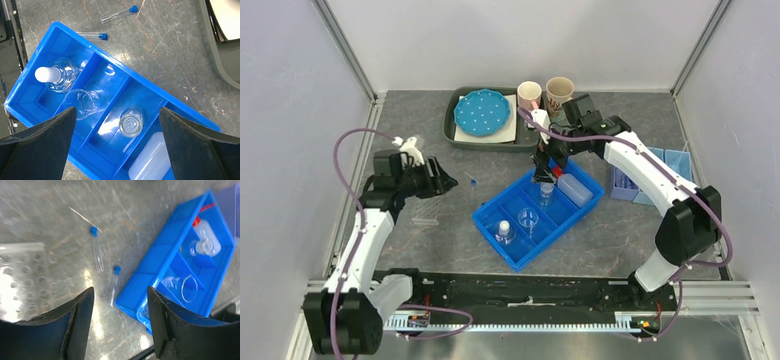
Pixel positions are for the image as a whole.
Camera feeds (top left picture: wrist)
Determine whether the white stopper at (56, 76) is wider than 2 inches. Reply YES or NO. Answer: NO
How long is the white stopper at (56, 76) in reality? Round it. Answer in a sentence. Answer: I'd say 2 inches.
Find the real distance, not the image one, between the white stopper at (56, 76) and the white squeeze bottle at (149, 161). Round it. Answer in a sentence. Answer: That's roughly 9 inches.
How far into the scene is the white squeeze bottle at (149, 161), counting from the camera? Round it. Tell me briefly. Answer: 11 inches or so.
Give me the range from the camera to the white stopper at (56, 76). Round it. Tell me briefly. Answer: About 11 inches.
